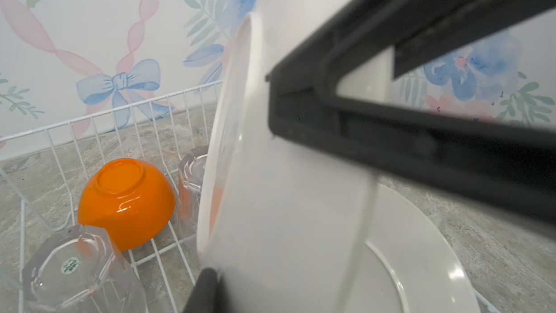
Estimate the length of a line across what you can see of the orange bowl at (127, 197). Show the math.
Real span ≈ 10.1 cm
Edge pixels: (92, 178), (164, 226)
Apparent span = √((164 − 92)² + (226 − 178)²) = 87 px
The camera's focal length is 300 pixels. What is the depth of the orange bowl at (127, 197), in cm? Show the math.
Depth = focal length × real span ÷ apparent span = 300 × 10.1 ÷ 87 = 34.8 cm
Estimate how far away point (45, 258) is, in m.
0.244
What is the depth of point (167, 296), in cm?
33.2
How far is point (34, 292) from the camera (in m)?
0.225
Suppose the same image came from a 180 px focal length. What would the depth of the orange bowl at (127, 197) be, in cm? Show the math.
Depth = focal length × real span ÷ apparent span = 180 × 10.1 ÷ 87 = 20.9 cm
